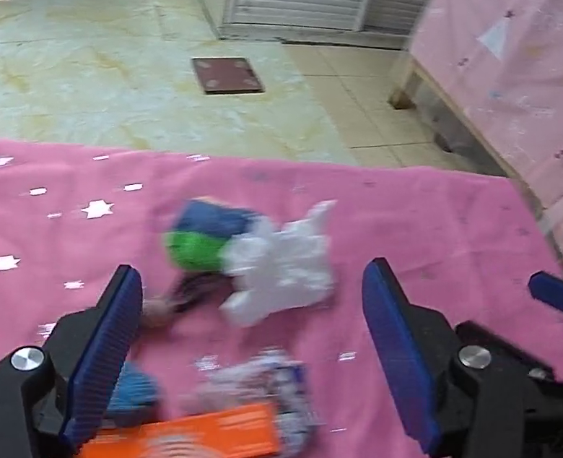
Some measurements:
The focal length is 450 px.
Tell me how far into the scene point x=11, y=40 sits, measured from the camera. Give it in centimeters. Approx. 163.3 cm
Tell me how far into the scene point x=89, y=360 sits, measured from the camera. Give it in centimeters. Approx. 7.8 cm
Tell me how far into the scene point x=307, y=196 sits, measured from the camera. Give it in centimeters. Approx. 34.3 cm
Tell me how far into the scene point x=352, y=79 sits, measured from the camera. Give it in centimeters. Approx. 200.3 cm
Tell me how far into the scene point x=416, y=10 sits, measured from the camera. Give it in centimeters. Approx. 226.1 cm
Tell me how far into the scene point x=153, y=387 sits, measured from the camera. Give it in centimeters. Approx. 18.7 cm
